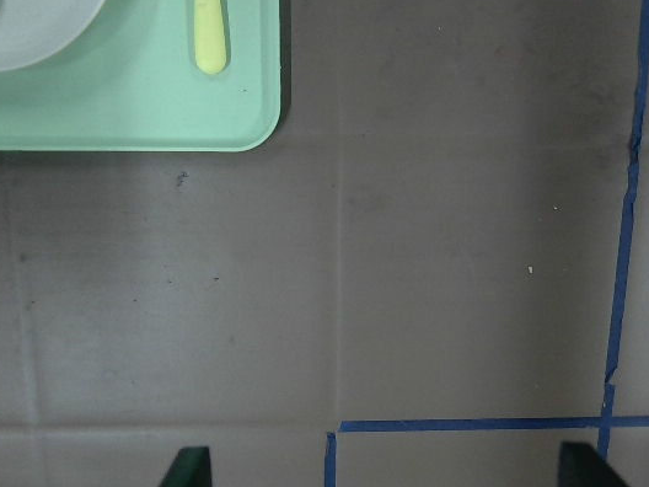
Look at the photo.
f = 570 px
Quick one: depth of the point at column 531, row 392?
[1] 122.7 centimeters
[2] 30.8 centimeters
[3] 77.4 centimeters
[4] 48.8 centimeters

[4] 48.8 centimeters

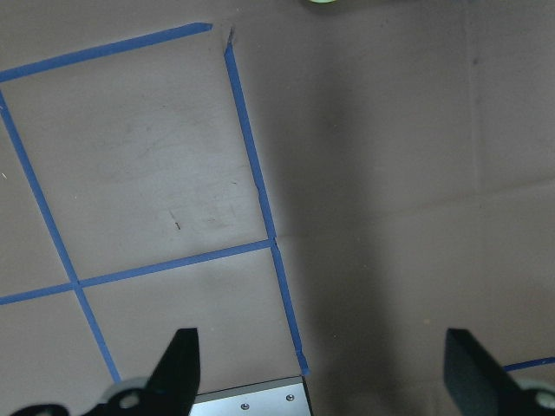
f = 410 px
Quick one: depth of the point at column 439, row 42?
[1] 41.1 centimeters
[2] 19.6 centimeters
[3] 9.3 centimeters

[1] 41.1 centimeters

